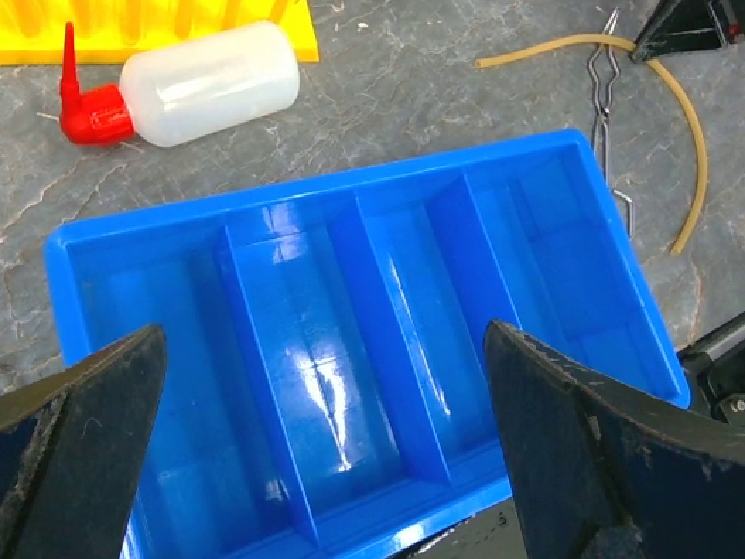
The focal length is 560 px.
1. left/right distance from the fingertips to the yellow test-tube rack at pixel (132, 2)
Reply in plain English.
Best guess: 12.2 cm left.
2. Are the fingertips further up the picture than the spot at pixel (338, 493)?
Yes.
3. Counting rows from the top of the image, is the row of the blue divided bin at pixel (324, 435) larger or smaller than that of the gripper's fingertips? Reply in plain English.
The row number is larger for the blue divided bin at pixel (324, 435).
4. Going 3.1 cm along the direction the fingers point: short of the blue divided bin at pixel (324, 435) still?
Yes.
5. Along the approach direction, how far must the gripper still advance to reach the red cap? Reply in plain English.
19.3 cm in the pointing direction.
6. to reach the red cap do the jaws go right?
No.
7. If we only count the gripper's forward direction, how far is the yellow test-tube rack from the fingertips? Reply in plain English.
That'd be 26.6 cm.
